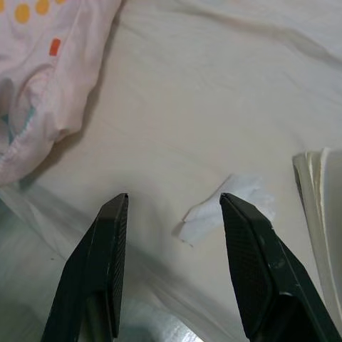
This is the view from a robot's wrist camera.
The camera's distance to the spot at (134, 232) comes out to 11.7 inches.
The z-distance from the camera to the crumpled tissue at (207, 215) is 11.4 inches.
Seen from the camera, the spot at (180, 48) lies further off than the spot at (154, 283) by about 3.6 inches.
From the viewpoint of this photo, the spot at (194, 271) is 11.1 inches away.
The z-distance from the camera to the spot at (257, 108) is 13.9 inches.
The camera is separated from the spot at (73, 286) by 2.6 inches.
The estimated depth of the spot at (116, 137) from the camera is 13.4 inches.
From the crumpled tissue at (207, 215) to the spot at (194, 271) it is 2.2 inches.
